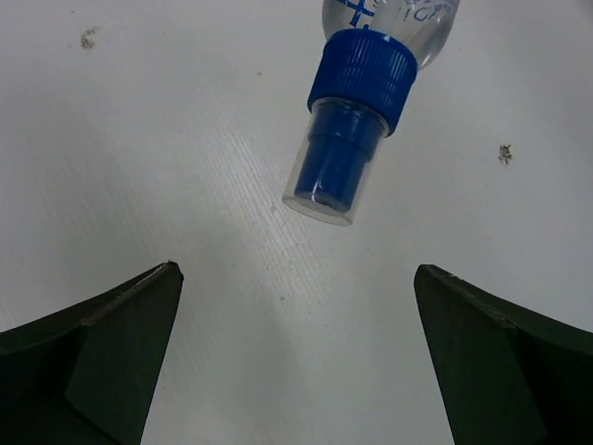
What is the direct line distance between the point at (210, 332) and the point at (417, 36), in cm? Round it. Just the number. 20
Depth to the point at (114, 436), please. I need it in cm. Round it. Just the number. 10
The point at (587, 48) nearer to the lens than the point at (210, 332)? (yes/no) no
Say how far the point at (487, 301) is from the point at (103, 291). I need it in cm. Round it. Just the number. 22
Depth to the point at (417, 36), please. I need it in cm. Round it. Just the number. 11
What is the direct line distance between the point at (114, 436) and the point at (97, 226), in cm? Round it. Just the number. 18
